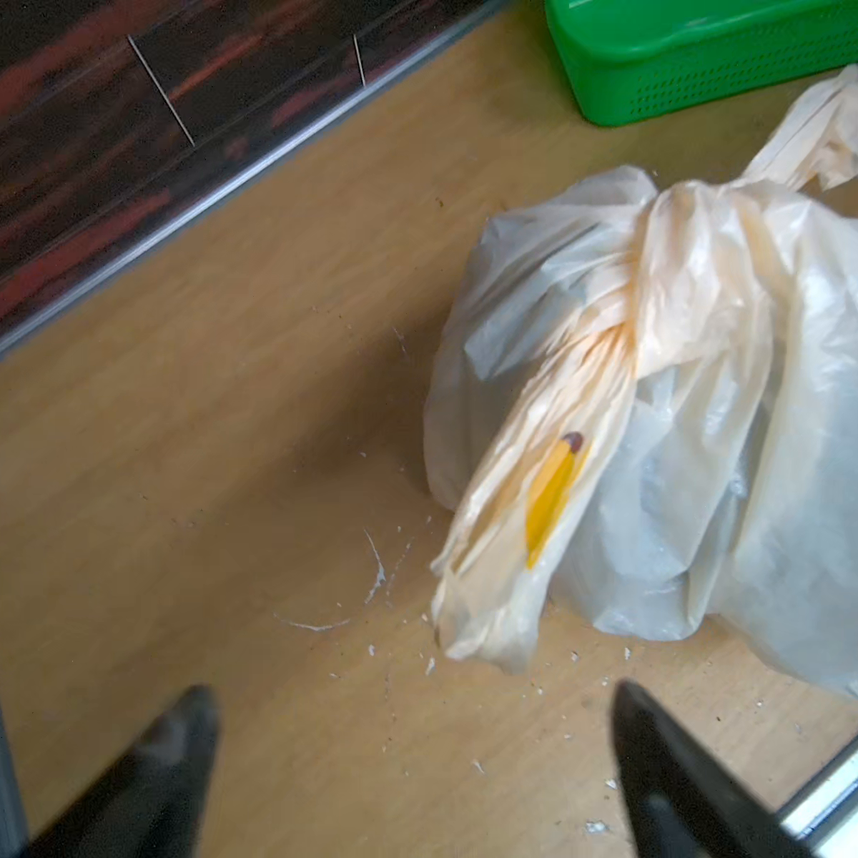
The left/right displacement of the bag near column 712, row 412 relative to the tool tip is 9.0 cm right.
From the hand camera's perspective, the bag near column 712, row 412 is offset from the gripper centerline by 3.0 cm up.
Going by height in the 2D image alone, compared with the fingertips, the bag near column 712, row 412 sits higher.
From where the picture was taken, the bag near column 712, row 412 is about 14.0 cm away.
